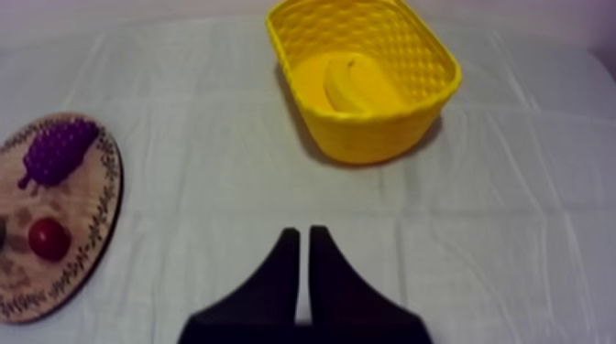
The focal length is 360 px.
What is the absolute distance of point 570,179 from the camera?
1.312ft

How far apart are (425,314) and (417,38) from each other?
31.5 cm

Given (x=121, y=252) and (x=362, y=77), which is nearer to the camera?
(x=121, y=252)

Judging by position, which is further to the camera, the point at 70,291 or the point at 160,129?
the point at 160,129

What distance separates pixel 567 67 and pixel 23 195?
91.6 cm

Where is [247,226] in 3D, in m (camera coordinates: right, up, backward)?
(-0.071, -0.054, -0.355)

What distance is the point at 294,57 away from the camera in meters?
0.46

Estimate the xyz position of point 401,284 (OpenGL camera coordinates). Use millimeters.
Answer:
(81, -109, -328)

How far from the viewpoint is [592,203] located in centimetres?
38.2

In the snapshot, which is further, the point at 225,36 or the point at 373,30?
the point at 225,36

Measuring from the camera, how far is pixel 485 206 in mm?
376

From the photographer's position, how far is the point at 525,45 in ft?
1.81

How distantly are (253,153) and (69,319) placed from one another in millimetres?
284

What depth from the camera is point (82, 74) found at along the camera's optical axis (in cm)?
47.6

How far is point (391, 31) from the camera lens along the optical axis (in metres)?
0.44

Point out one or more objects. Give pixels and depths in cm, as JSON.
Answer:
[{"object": "yellow basket", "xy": [368, 151], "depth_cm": 36.1}, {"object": "banana", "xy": [340, 86], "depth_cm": 45.0}, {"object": "grey-white cloth", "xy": [513, 229], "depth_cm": 36.1}, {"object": "round wooden board", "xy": [96, 206], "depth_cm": 34.8}]

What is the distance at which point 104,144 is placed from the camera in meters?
0.39

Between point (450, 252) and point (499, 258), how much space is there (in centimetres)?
5.9
